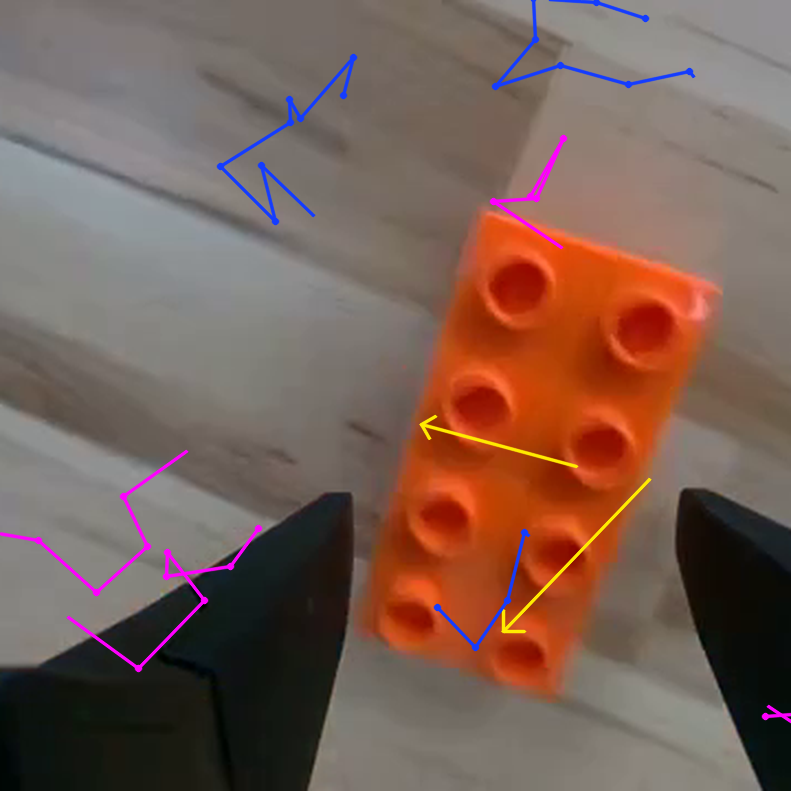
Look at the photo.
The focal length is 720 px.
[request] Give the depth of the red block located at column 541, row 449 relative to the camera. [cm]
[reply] 9.8
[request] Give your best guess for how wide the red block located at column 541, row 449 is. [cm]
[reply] 3.2
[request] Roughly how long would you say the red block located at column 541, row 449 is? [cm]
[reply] 6.3
